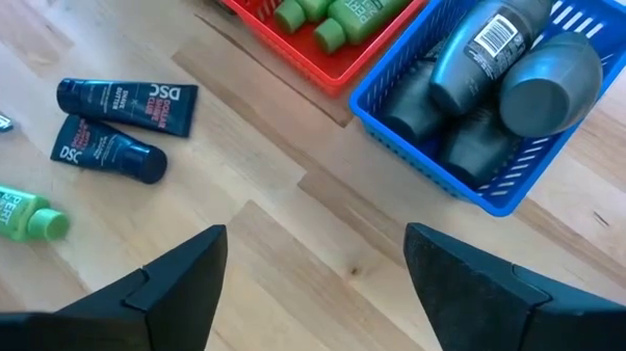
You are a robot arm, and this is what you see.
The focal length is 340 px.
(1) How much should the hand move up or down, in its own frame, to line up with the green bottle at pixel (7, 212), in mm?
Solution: 49 mm down
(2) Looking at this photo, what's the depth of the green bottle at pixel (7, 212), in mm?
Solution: 250 mm
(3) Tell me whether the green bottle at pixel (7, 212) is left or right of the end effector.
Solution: Left
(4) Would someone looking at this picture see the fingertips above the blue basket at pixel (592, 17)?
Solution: No
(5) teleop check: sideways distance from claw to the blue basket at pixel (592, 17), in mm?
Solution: 177 mm to the right
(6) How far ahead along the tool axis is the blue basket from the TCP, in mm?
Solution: 139 mm
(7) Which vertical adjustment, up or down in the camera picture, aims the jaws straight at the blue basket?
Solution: Up
